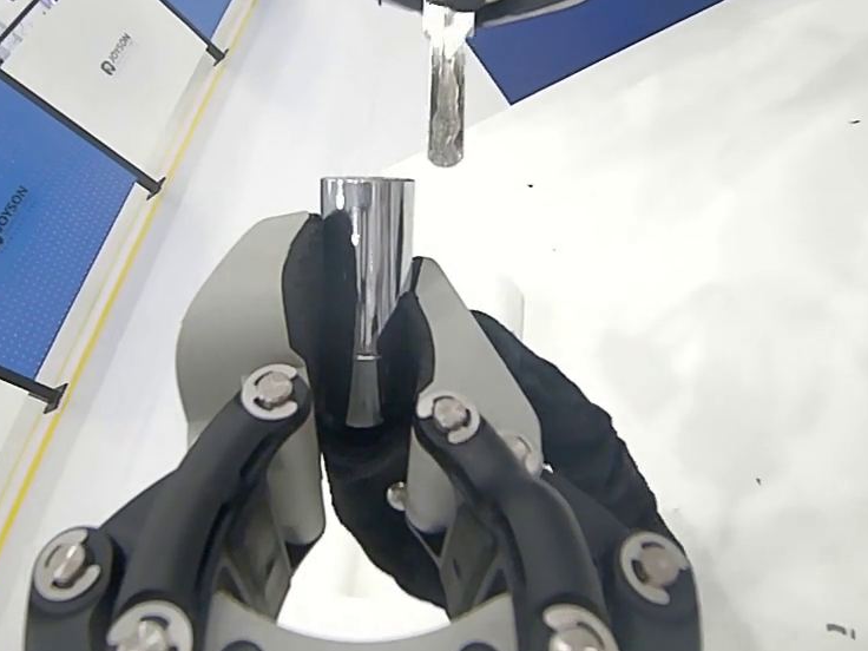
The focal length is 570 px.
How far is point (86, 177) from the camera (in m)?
3.295
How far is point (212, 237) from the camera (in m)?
2.614
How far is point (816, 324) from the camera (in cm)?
33.2
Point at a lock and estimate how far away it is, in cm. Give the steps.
Pixel: (367, 216)
Edge pixels: (366, 177), (366, 419)
Apparent size = 419 - 177 = 242 px
Actual size ≈ 4.8 cm
Distance from the camera = focal length · actual size / apparent size = 570 · 4.8 / 242 = 11.3 cm
